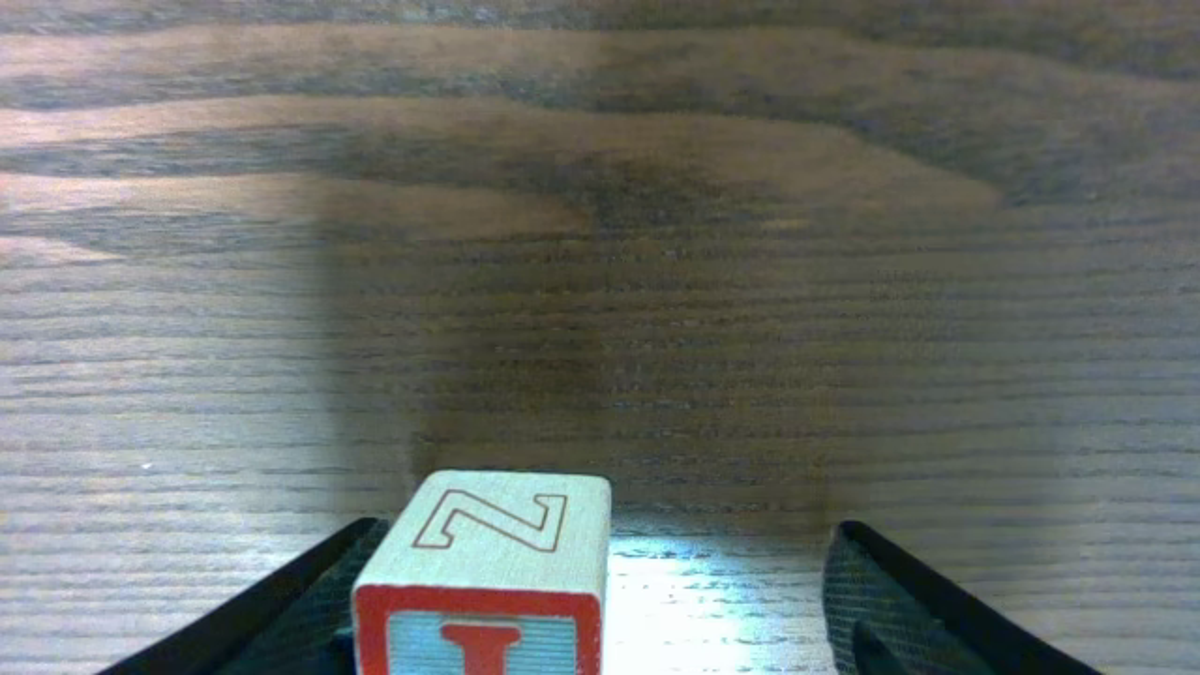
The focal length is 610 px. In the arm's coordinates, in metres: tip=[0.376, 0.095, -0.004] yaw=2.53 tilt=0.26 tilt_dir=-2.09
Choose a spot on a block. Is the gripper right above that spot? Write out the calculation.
Block: at (484, 572)
Where the gripper would land: (598, 553)
Offset right in the picture ≈ -0.012 m
Offset up in the picture ≈ 0.011 m, ignoring height (the point only appears below the landing spot because of the viewpoint)
Picture right, in the arm's axes = (cos(yaw), sin(yaw)) = (cos(2.53), sin(2.53)) = (-0.819, 0.574)
Picture up, in the arm's axes = (-sin(yaw), cos(yaw)) = (-0.574, -0.819)
Move = offset right · picture right + offset up · picture up = -0.012 · (-0.819, 0.574) + 0.011 · (-0.574, -0.819) = (0.004, -0.016) m
Goal = tip + move = (0.376, 0.095) + (0.004, -0.016) = (0.380, 0.079) m
Length of the move = √(0.004² + (-0.016)²) = 0.016 m
Lined up (within 0.02 m)? 0.016 < 0.02, so yes
